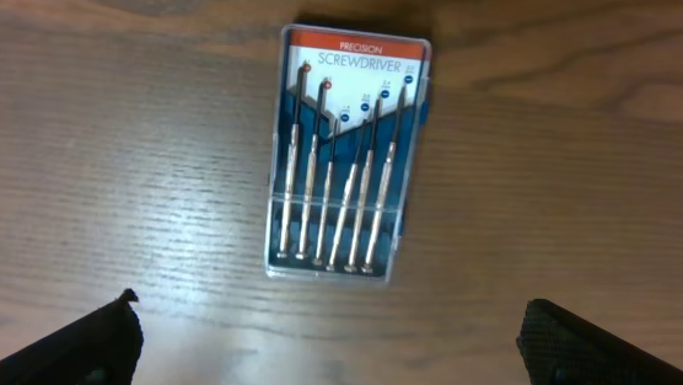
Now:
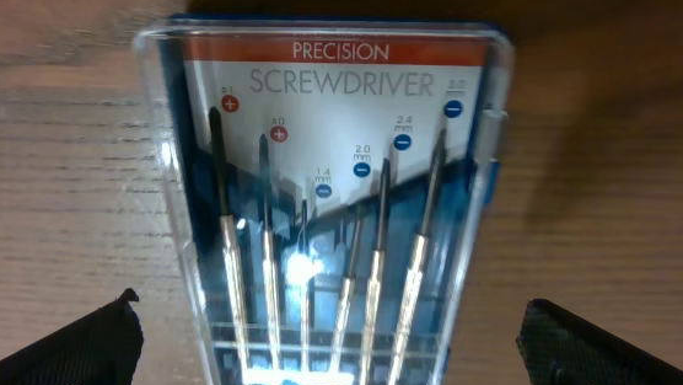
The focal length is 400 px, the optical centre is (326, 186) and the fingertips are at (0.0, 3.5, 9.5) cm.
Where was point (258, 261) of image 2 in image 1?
[307, 152]
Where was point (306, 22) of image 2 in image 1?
[348, 32]
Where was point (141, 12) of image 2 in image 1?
[271, 22]
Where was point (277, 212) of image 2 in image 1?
[322, 124]
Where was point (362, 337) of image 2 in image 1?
[359, 198]
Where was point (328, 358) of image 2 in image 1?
[339, 209]
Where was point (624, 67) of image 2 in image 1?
[481, 67]
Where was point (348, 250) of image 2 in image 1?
[355, 148]
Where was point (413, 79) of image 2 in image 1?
[391, 63]
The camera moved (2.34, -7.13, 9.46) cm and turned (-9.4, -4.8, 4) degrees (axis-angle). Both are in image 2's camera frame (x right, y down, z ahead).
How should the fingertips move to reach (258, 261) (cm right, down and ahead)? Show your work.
In image 1: (307, 152)
Lens distortion: small
Corrected for the turn = (307, 152) rotated by (9.4, 4.8, -4) degrees = (336, 85)
Disparity in y = 85 − 261 = -176 px
Pixels from centre = 85 − 186 = -101 px
Depth = (focal length × move down − pixels from centre × move ahead) ÷ disparity = (400 × (-7.13) − (-101) × 9.46) ÷ (-176) = (-2852 − (-955.46)) ÷ (-176) = -1896.54 ÷ (-176) = 10.8 cm
Right of the camera = (x − centre x) × depth ÷ focal length = (258 − 326) × 10.8 ÷ 400 = -1.8 cm
Down from the camera = (y − centre y) × depth ÷ focal length = (261 − 186) × 10.8 ÷ 400 = 2.0 cm
From the fingertips = (right, down, depth) − fingertips = (-1.8, 2.0, 10.8) − (0.0, 3.5, 9.5) = (-1.8, -1.5, 1.3) cm
Between the fingers? no
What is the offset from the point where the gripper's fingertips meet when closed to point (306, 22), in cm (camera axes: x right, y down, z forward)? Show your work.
In image 1: (348, 32)
Lens distortion: small
Corrected for the turn = (348, 32) rotated by (9.4, 4.8, -4) degrees = (371, -53)
Disparity in y = -53 − 22 = -75 px
Pixels from centre = -53 − 186 = -239 px
Depth = (focal length × move down − pixels from centre × move ahead) ÷ disparity = (400 × (-7.13) − (-239) × 9.46) ÷ (-75) = (-2852 − (-2260.94)) ÷ (-75) = -591.06 ÷ (-75) = 7.9 cm
Right of the camera = (x − centre x) × depth ÷ focal length = (306 − 326) × 7.9 ÷ 400 = -0.4 cm
Down from the camera = (y − centre y) × depth ÷ focal length = (22 − 186) × 7.9 ÷ 400 = -3.2 cm
From the fingertips = (right, down, depth) − fingertips = (-0.4, -3.2, 7.9) − (0.0, 3.5, 9.5) = (-0.4, -6.7, -1.6) cm
Between the fingers? no
